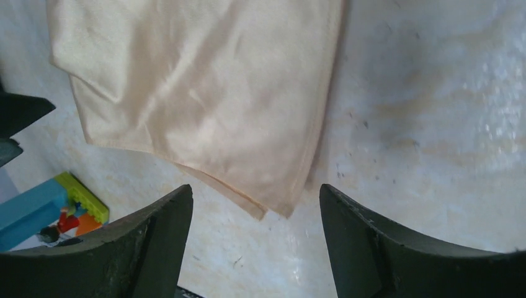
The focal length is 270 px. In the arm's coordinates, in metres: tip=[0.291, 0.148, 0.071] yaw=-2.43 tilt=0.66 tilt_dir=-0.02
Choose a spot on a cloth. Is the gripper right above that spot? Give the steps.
Cloth: at (200, 74)
Spot straight below the gripper: (296, 149)
Error right in the picture ≈ -0.081 m
Error up in the picture ≈ 0.046 m
Picture right, in the arm's axes = (cos(yaw), sin(yaw)) = (cos(-2.43), sin(-2.43)) = (-0.757, -0.653)
Picture up, in the arm's axes = (-sin(yaw), cos(yaw)) = (0.653, -0.757)
Move = error right * picture right + error up * picture up = -0.081 * (-0.757, -0.653) + 0.046 * (0.653, -0.757) = (0.091, 0.018) m
Target = tip + move = (0.291, 0.148) + (0.091, 0.018) = (0.382, 0.166) m
Distance to move = sqrt(0.091^2 + 0.018^2) = 0.093 m
Lined up (within 0.02 m)? 0.093 >= 0.02, so no
